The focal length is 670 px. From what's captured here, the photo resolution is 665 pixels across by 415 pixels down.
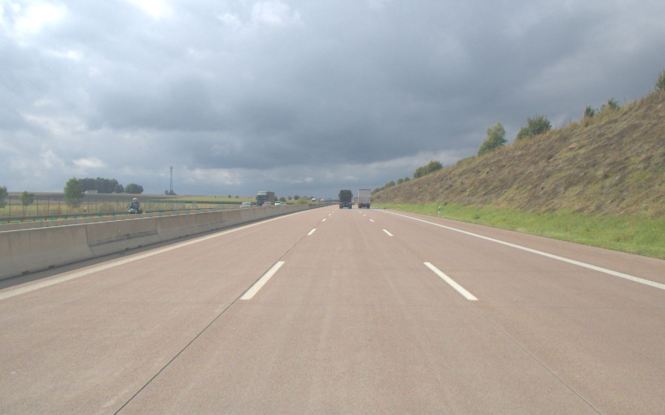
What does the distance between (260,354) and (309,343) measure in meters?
0.68

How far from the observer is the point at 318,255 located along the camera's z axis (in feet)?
58.5

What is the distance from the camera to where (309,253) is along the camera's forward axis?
1868cm

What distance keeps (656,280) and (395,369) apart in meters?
8.90

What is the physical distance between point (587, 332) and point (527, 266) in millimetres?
7751

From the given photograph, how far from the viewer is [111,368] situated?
6.09 meters

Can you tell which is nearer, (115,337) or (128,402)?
(128,402)

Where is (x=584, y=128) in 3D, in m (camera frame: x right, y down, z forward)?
(26.89, -8.08, 70.09)

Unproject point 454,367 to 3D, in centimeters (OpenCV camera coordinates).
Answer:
(112, 140, 610)

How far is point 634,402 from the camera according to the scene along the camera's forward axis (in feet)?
16.8

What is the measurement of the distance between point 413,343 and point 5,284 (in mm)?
8090

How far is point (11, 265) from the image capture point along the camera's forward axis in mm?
12622

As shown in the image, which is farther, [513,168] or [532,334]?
[513,168]

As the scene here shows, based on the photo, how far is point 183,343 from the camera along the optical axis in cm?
710

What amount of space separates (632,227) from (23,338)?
26.5 metres

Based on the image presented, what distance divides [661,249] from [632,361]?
14.5 m

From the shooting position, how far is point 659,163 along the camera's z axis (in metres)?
36.6

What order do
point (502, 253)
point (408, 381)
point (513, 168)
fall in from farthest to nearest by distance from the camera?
point (513, 168) > point (502, 253) > point (408, 381)

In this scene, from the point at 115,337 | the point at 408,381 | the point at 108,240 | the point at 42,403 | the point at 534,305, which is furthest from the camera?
the point at 108,240

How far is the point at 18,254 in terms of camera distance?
42.5 ft

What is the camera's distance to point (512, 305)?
32.1ft

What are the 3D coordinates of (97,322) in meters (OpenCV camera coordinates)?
(-2.86, 1.34, 8.27)

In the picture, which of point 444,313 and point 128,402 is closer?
point 128,402
